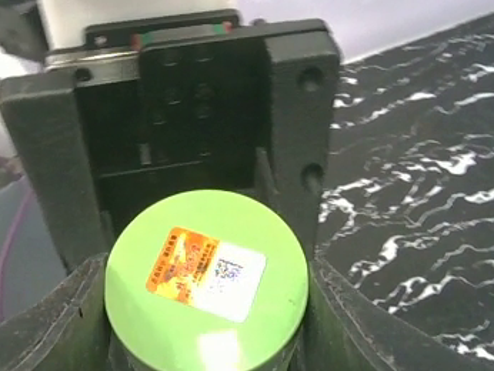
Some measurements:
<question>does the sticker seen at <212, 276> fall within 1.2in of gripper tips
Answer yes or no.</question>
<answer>yes</answer>
